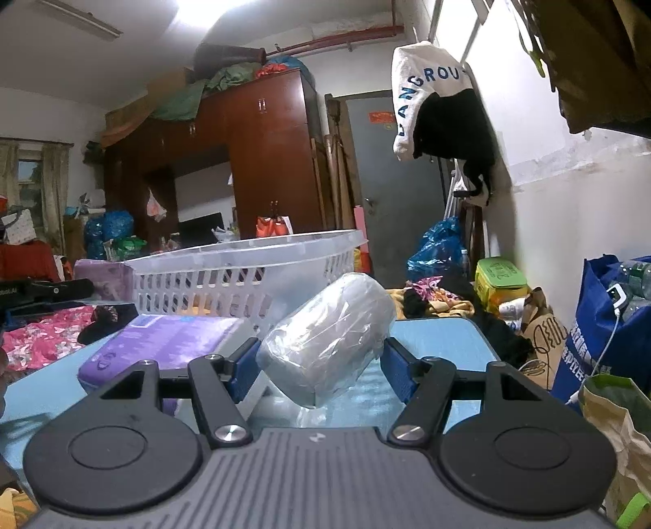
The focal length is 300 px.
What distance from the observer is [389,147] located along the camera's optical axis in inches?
100.10

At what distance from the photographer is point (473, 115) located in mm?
1112

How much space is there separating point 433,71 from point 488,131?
0.383m

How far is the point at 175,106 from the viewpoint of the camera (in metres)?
2.533

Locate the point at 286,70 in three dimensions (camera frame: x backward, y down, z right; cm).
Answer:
(-230.2, -182.1, -32.7)

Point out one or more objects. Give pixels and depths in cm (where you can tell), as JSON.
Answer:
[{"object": "larger purple tissue pack", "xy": [163, 346], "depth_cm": 18.0}, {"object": "blue table", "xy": [440, 338], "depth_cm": 32.2}, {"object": "paper bag", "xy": [623, 427]}, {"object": "plastic-wrapped white roll", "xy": [330, 338]}, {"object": "basket", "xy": [244, 265], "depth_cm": 24.1}, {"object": "blue bag", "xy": [602, 326]}]

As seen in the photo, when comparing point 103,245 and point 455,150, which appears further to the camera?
point 103,245

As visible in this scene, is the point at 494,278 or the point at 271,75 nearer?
the point at 494,278

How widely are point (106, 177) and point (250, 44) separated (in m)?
2.365

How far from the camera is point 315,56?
8.893 feet

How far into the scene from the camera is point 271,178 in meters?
2.523

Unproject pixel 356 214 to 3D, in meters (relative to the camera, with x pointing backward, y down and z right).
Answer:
(-2.785, -0.534, 0.317)

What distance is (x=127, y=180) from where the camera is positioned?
9.491 ft

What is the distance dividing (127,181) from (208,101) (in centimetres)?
136.1

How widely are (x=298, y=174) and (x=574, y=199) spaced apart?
2167 mm

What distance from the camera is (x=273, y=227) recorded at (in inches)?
99.68

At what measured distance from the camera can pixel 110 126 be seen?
110.74 inches

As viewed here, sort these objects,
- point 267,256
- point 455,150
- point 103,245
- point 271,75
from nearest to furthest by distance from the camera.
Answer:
point 267,256, point 455,150, point 271,75, point 103,245
